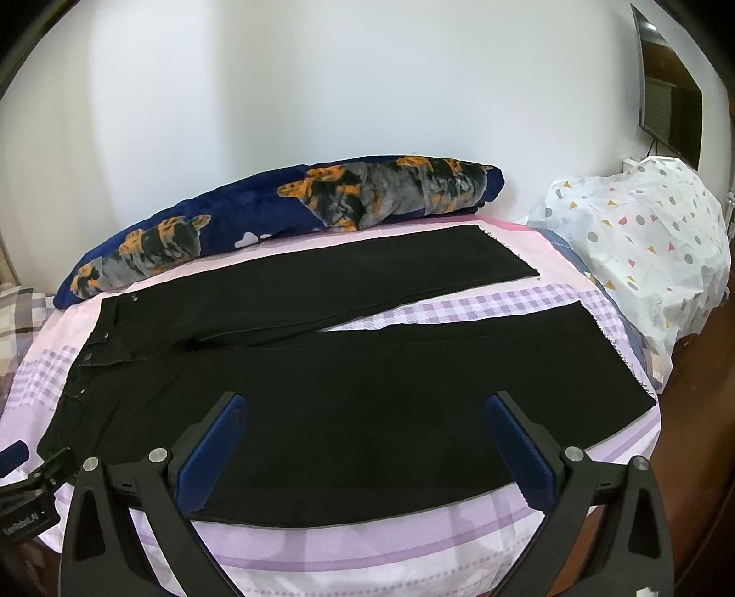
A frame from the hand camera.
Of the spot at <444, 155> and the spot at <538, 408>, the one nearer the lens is the spot at <538, 408>.
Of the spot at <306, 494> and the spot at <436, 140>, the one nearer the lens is the spot at <306, 494>.
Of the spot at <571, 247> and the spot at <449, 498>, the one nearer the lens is the spot at <449, 498>.
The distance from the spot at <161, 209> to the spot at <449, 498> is 756 mm.
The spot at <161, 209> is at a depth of 514 mm.
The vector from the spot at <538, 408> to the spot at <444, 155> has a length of 579 mm.
